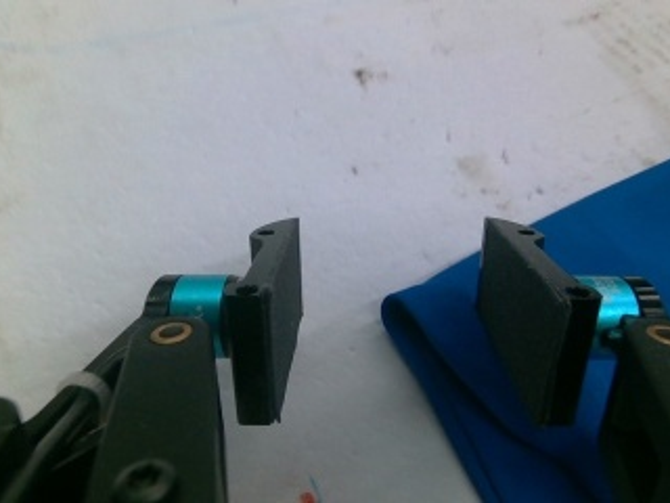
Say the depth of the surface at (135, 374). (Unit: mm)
62
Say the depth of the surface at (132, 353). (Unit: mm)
66
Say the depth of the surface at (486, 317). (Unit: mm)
99
